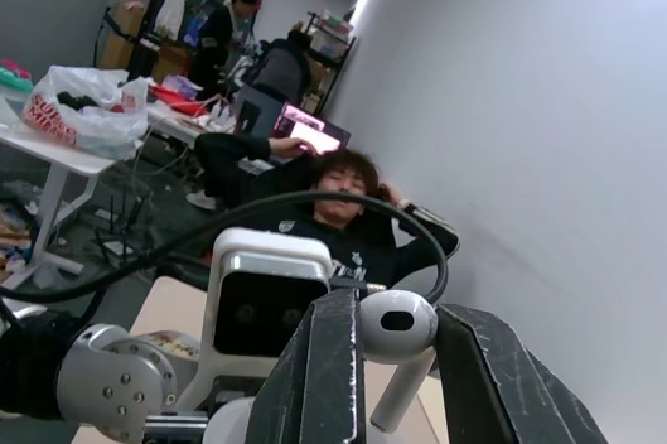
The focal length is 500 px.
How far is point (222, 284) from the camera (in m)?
0.17
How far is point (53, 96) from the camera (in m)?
1.29
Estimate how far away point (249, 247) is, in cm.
17.8
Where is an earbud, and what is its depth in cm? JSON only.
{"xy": [399, 321], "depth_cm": 9.9}
